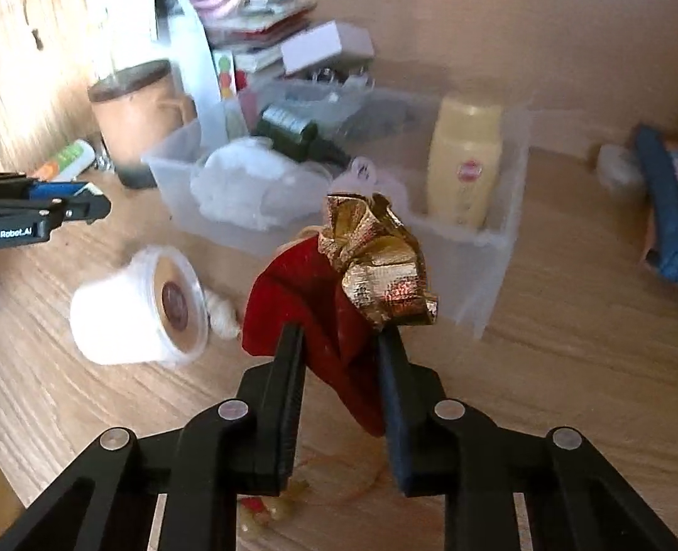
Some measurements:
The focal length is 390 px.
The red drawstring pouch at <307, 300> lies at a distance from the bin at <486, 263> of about 0.097m.
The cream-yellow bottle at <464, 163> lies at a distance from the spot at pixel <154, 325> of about 0.197m.
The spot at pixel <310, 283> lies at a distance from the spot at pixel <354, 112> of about 0.250m.
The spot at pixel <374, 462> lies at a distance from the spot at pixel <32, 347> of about 0.256m.
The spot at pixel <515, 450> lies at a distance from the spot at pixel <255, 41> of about 0.385m.
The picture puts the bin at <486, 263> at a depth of 0.177m.
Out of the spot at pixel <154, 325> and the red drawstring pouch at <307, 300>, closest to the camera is the red drawstring pouch at <307, 300>.
